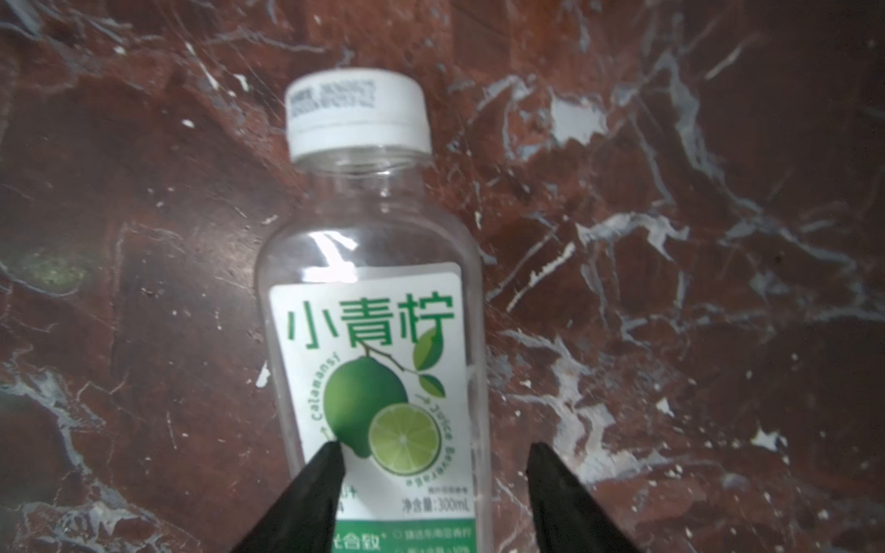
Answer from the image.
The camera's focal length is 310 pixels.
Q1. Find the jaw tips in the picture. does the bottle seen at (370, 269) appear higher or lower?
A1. In the picture, the bottle seen at (370, 269) appears higher than the jaw tips.

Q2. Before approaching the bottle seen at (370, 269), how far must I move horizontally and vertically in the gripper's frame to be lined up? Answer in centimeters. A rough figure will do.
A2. Shift 1 cm to the left and 5 cm up.

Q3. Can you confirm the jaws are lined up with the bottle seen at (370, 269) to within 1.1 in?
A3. no

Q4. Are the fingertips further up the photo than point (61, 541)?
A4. Yes.

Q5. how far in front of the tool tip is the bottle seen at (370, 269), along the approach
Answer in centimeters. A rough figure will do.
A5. 1 cm ahead.

